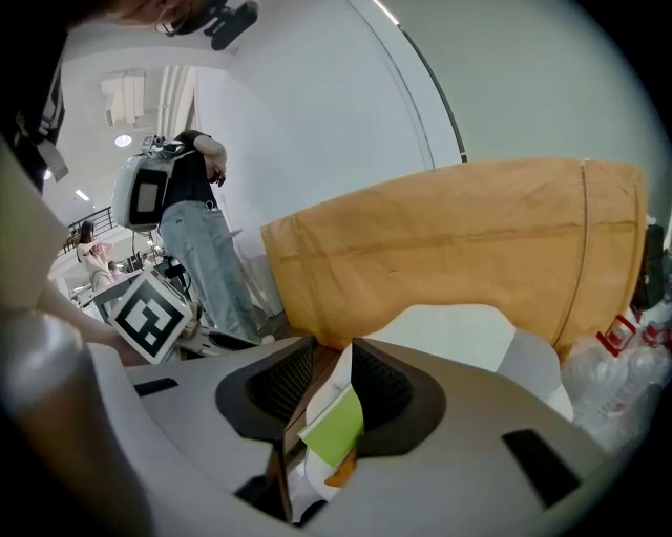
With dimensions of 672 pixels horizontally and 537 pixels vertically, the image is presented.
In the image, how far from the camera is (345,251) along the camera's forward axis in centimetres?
71.1

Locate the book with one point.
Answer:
(337,428)

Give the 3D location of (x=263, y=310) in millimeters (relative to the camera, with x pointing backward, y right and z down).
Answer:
(-1287, -629, 413)

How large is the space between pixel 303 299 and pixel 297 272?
194 millimetres

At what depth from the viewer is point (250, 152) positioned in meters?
0.90

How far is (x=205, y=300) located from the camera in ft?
1.99

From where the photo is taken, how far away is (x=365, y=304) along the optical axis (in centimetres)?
75.1

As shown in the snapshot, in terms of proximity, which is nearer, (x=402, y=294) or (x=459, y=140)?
(x=459, y=140)

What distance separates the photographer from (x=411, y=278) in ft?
1.92

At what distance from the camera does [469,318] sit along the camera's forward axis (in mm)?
423

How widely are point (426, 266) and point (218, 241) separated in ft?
2.80

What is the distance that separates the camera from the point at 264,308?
1.23m

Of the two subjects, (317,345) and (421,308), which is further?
(317,345)

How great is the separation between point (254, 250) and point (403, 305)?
1.19 meters

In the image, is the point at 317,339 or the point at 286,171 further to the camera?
the point at 317,339

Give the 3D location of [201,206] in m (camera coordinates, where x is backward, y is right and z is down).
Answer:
(-0.562, -0.598, -0.258)

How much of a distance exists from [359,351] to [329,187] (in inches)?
28.89

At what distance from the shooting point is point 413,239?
20.83 inches
